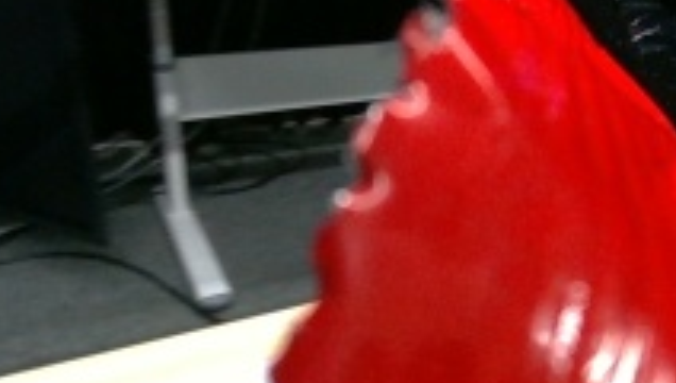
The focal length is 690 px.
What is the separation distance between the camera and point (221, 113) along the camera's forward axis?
170.1 centimetres

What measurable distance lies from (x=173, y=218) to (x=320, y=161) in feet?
1.678

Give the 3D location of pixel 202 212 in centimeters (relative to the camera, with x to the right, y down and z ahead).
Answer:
(-33.6, 5.6, 179.0)

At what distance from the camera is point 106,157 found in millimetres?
1920

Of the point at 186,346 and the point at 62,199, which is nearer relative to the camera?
the point at 186,346

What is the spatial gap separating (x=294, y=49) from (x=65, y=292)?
2.491 ft

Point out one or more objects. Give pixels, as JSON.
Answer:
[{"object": "red snack bag", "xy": [626, 349]}]

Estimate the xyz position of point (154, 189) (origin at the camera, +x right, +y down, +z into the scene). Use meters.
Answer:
(-0.463, 0.000, 1.836)

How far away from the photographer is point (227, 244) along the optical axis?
167.7 cm

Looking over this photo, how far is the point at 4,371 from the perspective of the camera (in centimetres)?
131.0

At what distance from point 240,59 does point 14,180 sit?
54.9cm

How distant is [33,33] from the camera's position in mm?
1244

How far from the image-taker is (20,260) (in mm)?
1592

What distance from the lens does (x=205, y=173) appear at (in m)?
1.921

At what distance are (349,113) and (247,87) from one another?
55.8 cm

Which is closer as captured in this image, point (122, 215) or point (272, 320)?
point (272, 320)

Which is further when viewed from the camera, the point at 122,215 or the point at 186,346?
the point at 122,215

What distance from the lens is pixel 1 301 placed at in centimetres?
147.4
